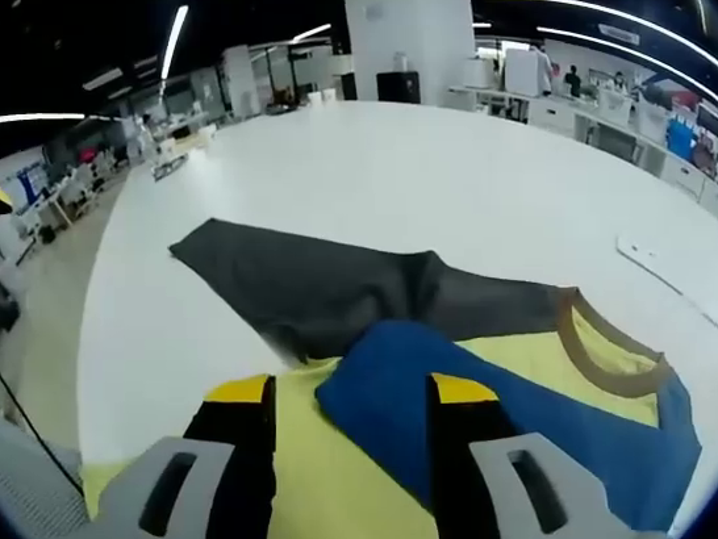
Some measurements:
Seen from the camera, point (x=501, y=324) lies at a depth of 19 centimetres.
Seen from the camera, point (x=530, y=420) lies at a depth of 13 centimetres.
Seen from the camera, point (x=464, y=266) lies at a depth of 25 centimetres.
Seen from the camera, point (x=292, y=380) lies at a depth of 17 centimetres.
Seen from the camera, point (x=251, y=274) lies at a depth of 27 centimetres.
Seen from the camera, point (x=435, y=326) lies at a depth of 19 centimetres.
